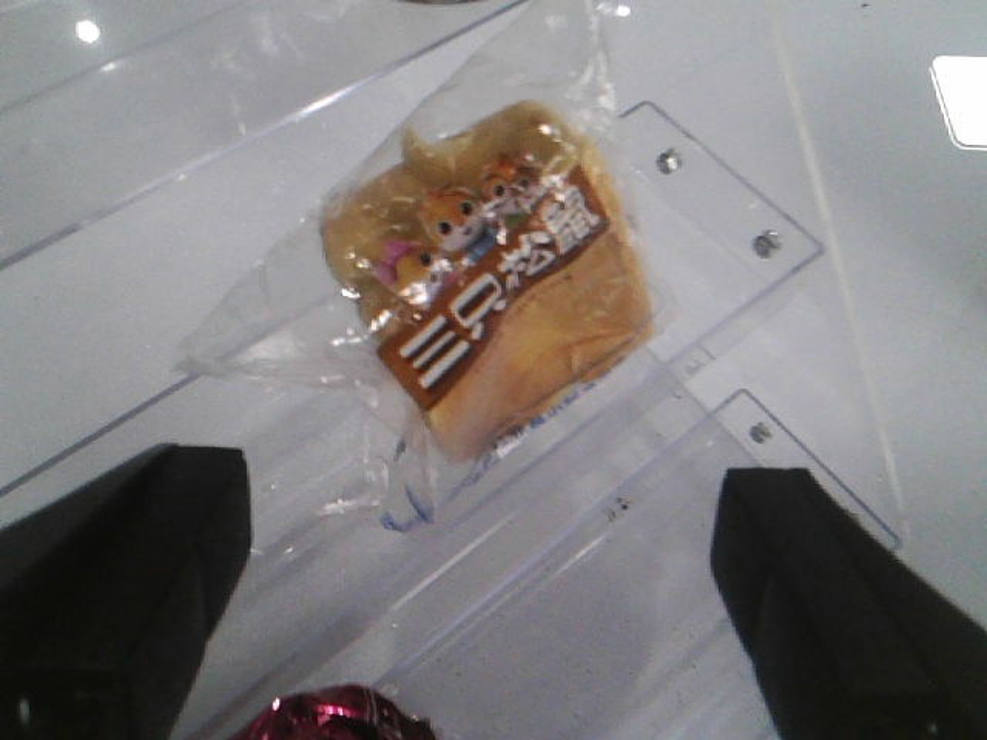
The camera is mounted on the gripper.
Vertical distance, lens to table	0.31m.
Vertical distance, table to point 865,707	0.24m.
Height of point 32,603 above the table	0.24m.
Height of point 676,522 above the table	0.00m.
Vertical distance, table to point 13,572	0.24m.
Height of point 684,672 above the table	0.00m.
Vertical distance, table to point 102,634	0.24m.
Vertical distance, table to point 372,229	0.17m.
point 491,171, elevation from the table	0.18m.
